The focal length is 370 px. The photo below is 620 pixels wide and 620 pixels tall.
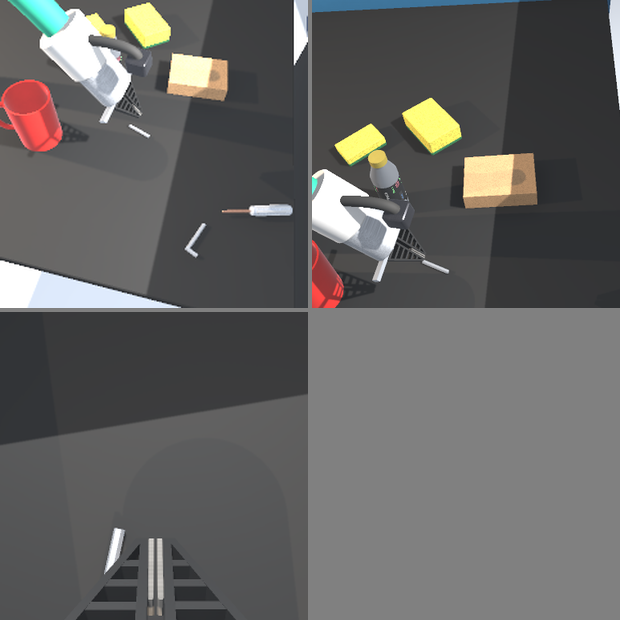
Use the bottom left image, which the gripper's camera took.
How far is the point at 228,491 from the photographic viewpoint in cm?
22.8

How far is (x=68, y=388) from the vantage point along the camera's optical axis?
0.255 meters

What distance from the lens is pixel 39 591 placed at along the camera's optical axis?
0.231 metres

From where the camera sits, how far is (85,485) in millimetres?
240

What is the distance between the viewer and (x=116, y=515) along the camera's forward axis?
234mm

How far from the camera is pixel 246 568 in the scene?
21.8cm

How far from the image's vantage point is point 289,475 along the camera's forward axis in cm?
22.5

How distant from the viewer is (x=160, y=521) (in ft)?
0.754

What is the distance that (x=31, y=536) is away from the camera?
238 mm

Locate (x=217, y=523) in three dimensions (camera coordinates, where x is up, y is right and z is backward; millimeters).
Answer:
(-36, 39, -225)
